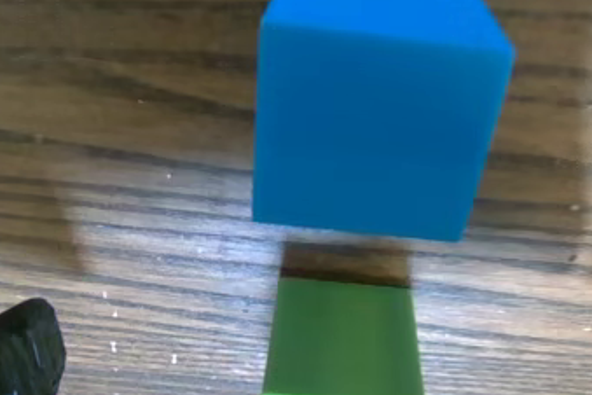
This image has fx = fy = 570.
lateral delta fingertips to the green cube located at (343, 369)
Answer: right: 2 millimeters
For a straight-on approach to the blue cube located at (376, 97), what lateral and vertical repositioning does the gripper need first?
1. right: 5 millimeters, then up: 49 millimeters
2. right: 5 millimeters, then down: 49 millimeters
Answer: 1
